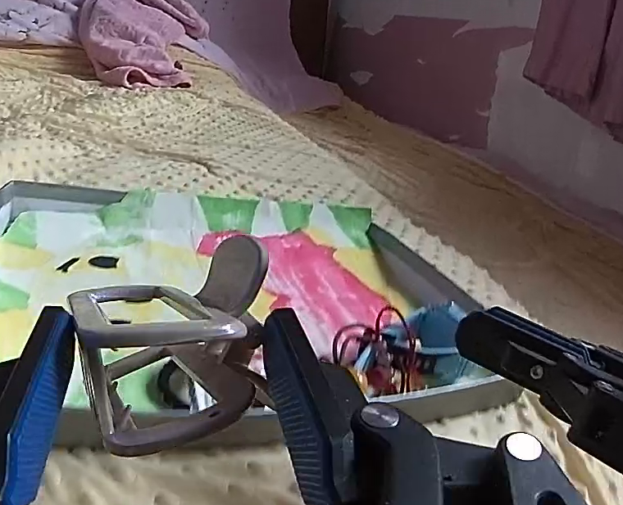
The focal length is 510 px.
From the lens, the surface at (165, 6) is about 122.4cm away.
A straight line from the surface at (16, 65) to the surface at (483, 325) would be 117.5cm long.
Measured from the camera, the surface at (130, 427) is 11.4cm away.
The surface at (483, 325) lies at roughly 18.6cm from the camera.
